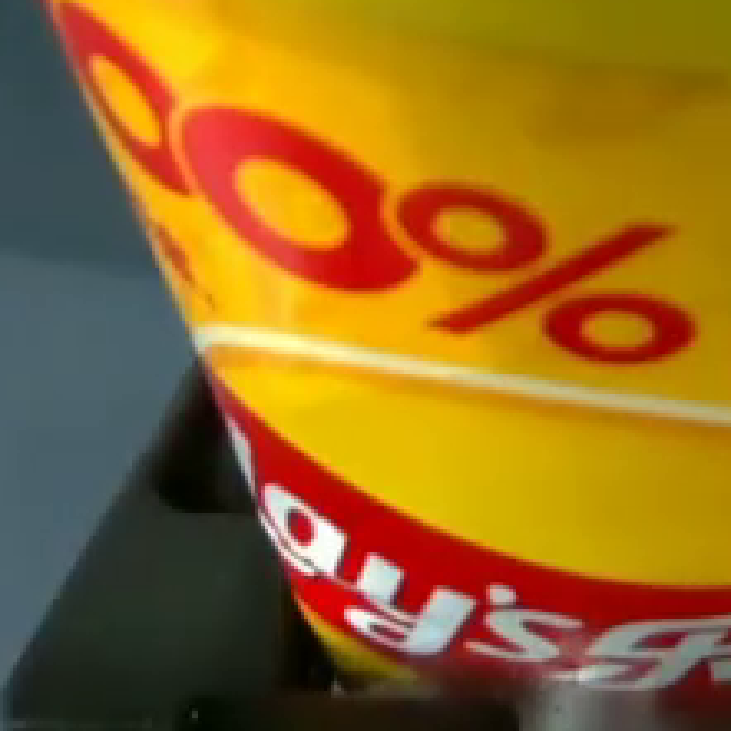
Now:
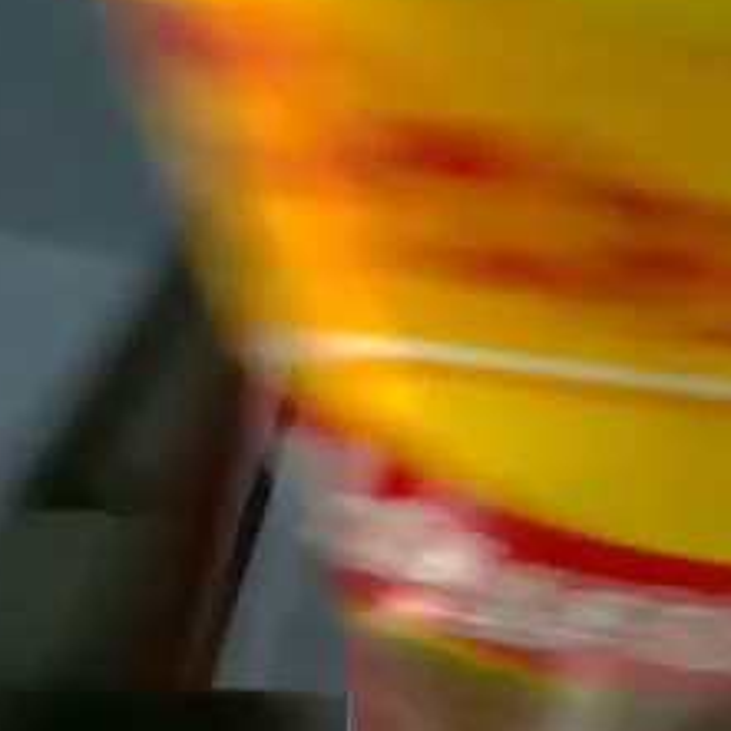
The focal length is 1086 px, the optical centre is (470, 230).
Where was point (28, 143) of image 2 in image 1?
[51, 165]
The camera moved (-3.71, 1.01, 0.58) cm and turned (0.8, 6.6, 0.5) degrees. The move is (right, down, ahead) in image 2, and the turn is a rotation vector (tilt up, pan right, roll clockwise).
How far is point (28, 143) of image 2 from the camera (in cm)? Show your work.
In image 1: (51, 165)
Lens distortion: small
Corrected for the turn = (51, 165) rotated by (-0.8, -6.6, -0.5) degrees = (-100, 182)
Disparity in x = -100 - 28 = -128 px
Pixels from centre = -100 - 470 = -570 px
Depth = (focal length * move right - pixels from centre * move ahead) / disparity = (1086 * (-3.71) - (-570) * 0.58) / (-128) = (-4029.06 - (-330.6)) / (-128) = -3698.46 / (-128) = 28.9 cm
